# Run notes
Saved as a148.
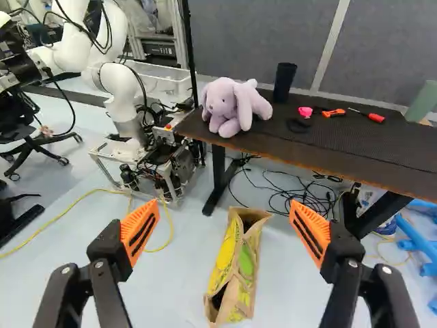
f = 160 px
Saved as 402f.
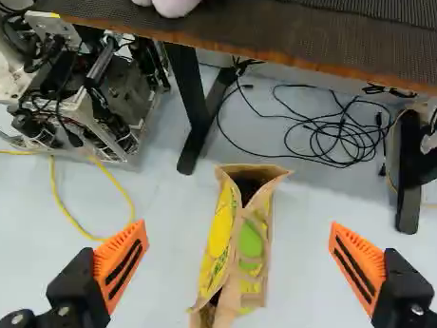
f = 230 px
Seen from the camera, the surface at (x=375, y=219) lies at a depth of 0.79 meters.
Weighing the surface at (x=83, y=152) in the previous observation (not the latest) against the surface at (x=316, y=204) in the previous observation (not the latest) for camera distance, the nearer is the surface at (x=316, y=204) in the previous observation (not the latest).
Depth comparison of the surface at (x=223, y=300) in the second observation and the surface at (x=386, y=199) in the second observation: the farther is the surface at (x=386, y=199) in the second observation.
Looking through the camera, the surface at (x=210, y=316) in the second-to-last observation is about 0.53 meters away.
